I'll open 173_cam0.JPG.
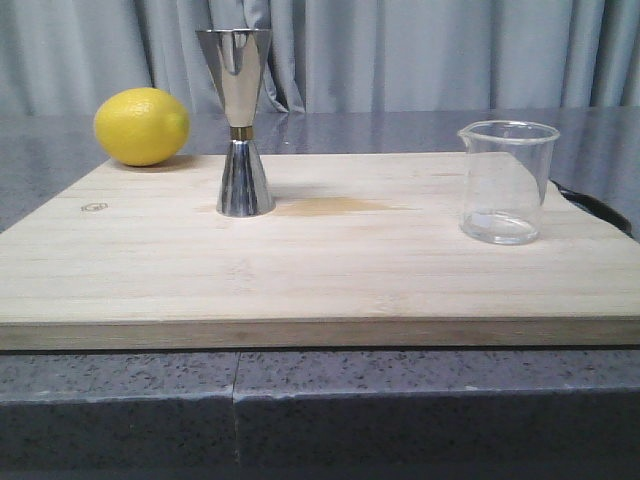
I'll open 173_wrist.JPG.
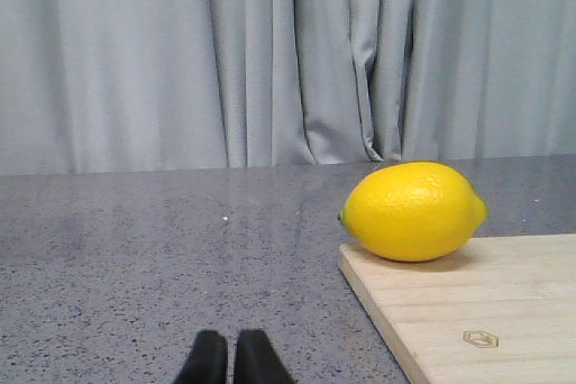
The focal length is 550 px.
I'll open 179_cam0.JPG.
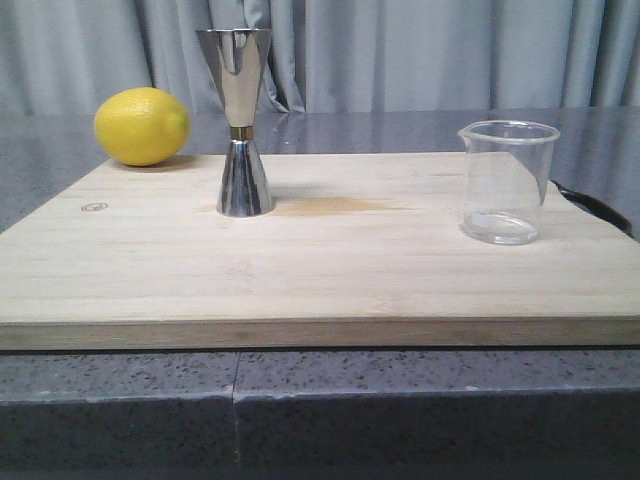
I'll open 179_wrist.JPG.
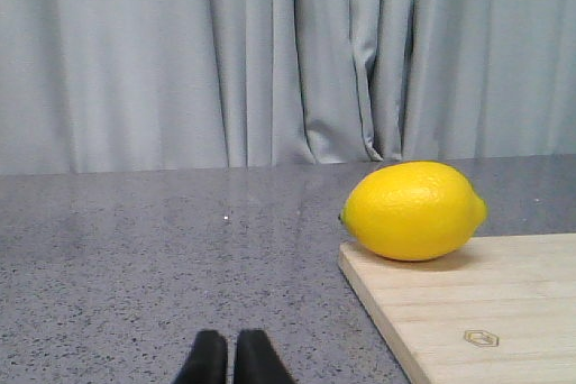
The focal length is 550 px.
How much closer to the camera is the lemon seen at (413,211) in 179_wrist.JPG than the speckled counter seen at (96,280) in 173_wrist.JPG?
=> 6.1 centimetres
